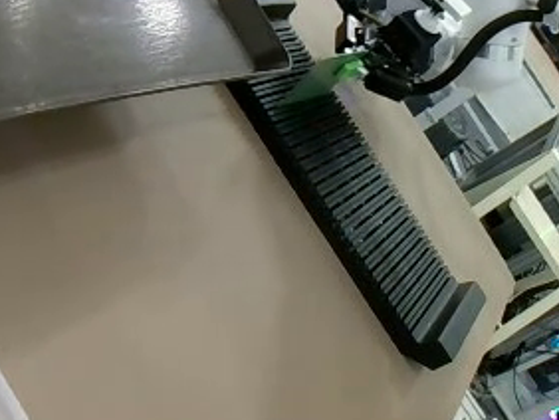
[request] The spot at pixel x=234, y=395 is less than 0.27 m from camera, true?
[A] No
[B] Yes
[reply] [A] No
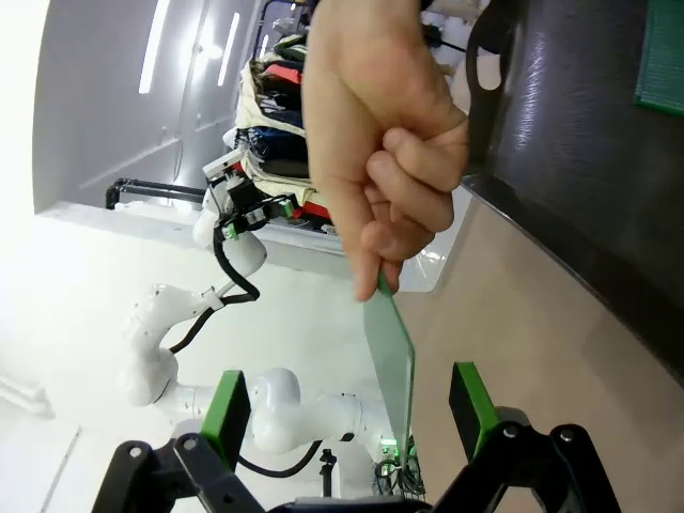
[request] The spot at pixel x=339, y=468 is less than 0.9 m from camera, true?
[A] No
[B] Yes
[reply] [A] No
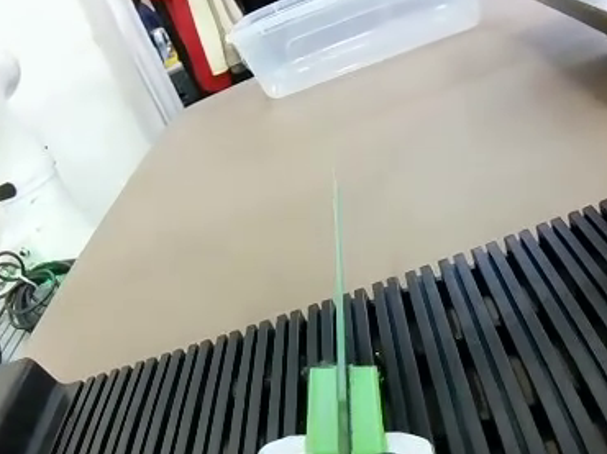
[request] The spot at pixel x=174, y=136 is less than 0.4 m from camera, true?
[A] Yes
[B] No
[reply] [B] No
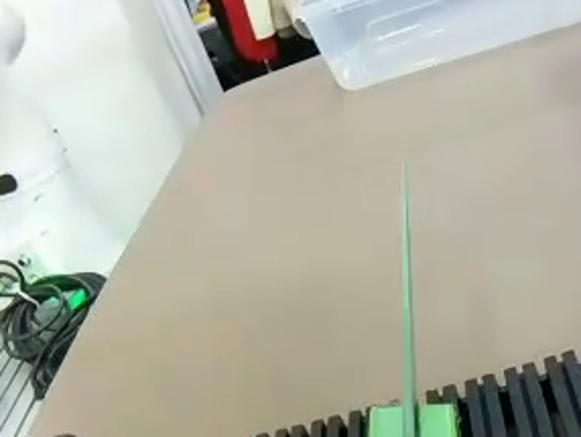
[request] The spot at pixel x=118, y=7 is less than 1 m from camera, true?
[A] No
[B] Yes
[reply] [A] No
